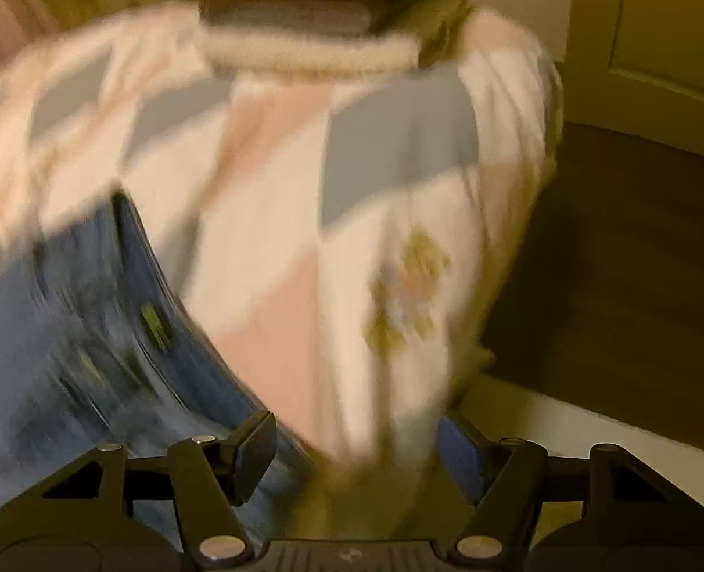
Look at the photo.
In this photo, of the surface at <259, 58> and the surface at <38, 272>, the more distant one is the surface at <259, 58>.
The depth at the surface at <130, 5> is 156.1 cm.
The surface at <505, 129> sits 32.3 cm from the camera.
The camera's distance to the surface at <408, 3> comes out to 34.8 cm.
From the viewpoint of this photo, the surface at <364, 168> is 28.0 cm away.
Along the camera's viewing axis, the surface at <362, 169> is 28.0 cm out.
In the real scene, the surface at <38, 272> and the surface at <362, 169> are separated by 29.7 cm, point to point.
